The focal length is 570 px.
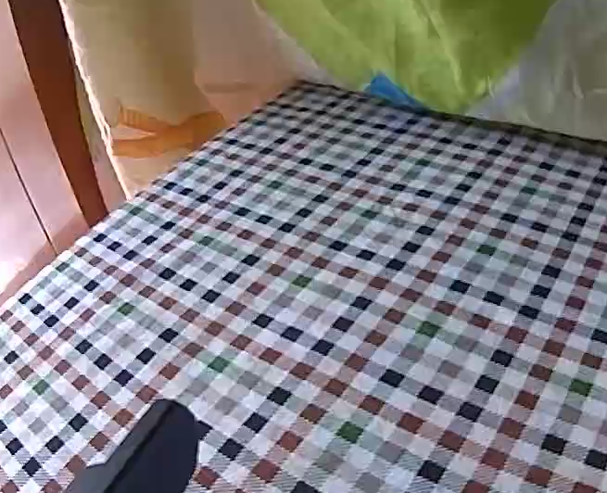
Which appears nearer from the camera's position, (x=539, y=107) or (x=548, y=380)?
(x=548, y=380)

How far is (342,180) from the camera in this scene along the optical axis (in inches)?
10.86

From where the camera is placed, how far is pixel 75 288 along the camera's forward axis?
0.245 meters

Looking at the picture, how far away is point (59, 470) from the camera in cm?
17.2

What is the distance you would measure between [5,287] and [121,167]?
0.556 m

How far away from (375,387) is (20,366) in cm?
14.7

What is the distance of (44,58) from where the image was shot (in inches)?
17.10

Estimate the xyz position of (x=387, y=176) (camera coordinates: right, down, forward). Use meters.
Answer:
(0.040, -0.034, 0.272)

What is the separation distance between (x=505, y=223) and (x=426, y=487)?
4.91 inches

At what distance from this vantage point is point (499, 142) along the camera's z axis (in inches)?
11.08

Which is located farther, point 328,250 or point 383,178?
point 383,178

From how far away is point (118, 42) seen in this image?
0.374 metres

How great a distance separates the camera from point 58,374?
0.676ft

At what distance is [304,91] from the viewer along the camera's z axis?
1.195 ft

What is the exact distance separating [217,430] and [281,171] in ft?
0.496

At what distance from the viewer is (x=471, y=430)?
0.160 metres

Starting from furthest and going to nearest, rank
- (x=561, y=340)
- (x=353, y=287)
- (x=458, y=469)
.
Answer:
1. (x=353, y=287)
2. (x=561, y=340)
3. (x=458, y=469)

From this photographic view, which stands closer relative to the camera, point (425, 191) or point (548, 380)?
point (548, 380)

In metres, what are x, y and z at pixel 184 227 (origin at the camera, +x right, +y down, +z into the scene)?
(-0.057, -0.009, 0.266)

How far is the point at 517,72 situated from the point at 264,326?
16.3cm

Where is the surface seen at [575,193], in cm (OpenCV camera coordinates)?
(12.4, -2.5, 23.8)

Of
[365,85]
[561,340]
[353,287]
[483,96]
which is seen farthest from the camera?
[365,85]

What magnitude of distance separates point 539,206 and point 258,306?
130mm
